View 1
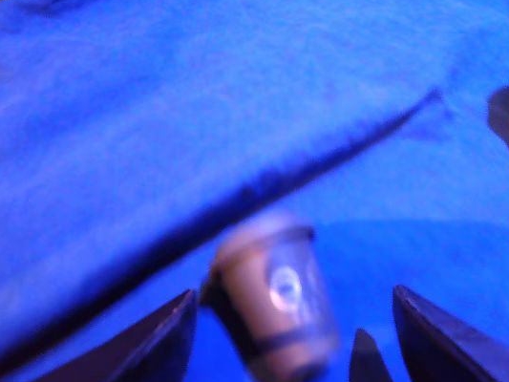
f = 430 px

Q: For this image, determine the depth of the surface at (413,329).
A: Somewhere near 10.6 centimetres.
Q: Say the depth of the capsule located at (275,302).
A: Estimated at 11.8 centimetres.
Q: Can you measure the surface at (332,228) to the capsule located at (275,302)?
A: Just about 5.5 centimetres.
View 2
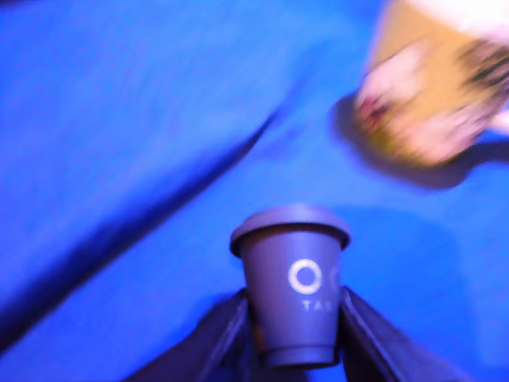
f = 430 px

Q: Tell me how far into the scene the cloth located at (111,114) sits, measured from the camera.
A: It's roughly 21.1 centimetres from the lens.
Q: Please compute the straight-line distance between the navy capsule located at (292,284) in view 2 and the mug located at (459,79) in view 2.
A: Estimated: 13.3 centimetres.
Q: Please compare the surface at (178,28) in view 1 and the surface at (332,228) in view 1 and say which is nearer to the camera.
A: The closer one is the surface at (332,228) in view 1.
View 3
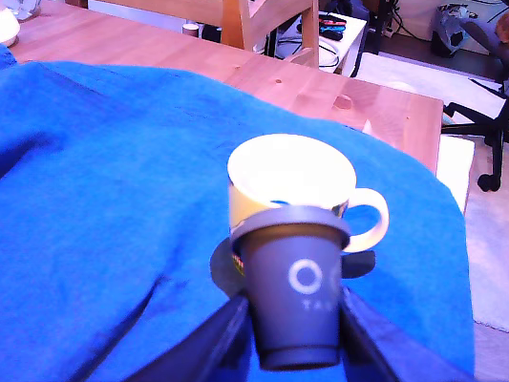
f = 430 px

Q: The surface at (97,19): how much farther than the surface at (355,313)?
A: Looks like 56.2 centimetres.
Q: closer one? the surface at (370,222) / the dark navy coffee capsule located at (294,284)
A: Looks like the dark navy coffee capsule located at (294,284).
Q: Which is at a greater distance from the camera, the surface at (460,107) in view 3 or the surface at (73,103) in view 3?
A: Probably the surface at (460,107) in view 3.
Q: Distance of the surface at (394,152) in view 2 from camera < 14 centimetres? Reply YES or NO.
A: NO
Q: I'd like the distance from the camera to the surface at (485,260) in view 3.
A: The depth is 136.0 centimetres.
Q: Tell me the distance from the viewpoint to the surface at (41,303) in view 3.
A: 26.4 centimetres or so.
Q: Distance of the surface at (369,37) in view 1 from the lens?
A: Close to 24.1 centimetres.
